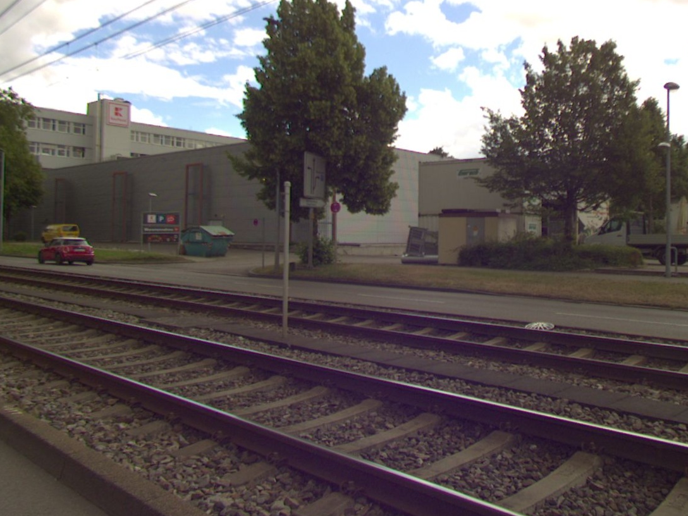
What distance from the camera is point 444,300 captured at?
55.2 ft

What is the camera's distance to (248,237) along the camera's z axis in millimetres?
57247

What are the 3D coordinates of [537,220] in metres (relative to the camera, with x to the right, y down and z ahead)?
(9.88, -1.84, 31.25)

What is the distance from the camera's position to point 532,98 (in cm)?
2294

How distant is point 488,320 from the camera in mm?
11506

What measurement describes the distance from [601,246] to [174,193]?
4729 cm

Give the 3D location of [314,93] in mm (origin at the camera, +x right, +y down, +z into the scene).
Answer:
(-1087, -6175, 24223)

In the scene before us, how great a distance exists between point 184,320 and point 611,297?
1083 centimetres

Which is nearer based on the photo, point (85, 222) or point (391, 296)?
point (391, 296)

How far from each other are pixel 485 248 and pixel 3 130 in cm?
5399

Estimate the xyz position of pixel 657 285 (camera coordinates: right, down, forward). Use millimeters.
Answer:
(8569, 761, 16481)

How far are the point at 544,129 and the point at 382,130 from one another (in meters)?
6.90

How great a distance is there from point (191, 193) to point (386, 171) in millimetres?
39740

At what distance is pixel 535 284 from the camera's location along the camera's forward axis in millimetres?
18658

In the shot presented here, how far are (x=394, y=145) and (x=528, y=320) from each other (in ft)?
51.7

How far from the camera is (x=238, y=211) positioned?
58522mm

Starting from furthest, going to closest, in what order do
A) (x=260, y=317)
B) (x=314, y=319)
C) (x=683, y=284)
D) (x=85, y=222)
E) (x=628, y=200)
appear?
(x=85, y=222), (x=628, y=200), (x=683, y=284), (x=314, y=319), (x=260, y=317)

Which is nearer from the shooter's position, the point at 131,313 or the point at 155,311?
the point at 131,313

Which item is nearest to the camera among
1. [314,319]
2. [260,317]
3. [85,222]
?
[260,317]

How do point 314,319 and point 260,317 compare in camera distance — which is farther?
point 314,319

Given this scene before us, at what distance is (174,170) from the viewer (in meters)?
65.7

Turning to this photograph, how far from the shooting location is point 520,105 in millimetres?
25500

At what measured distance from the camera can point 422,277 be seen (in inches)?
856
